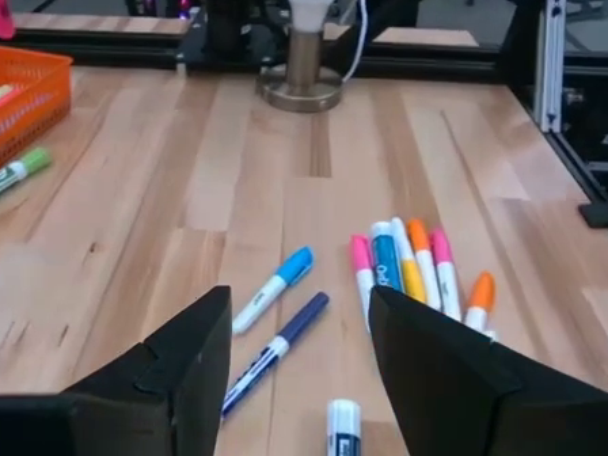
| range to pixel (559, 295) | 0.332 meters |
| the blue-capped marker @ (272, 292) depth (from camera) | 0.299 meters |
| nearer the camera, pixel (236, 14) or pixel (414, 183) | pixel (414, 183) |
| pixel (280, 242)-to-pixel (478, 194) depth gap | 0.063 meters |
